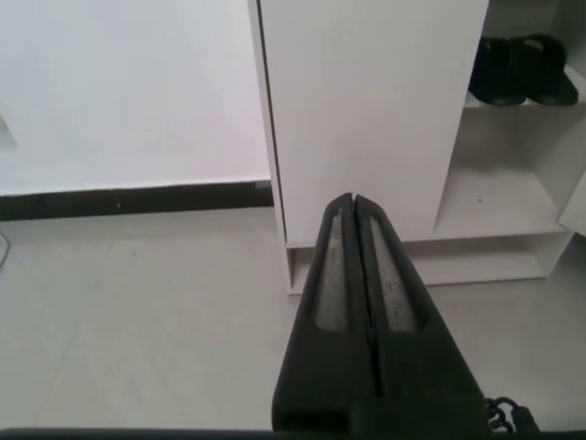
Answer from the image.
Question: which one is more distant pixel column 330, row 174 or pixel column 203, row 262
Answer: I think pixel column 203, row 262.

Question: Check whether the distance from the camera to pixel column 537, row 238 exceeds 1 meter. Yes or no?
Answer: No.

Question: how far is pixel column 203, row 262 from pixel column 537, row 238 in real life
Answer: I'd say 0.584 meters.

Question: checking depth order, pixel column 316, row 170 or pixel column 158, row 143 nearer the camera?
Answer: The nearer one is pixel column 316, row 170.

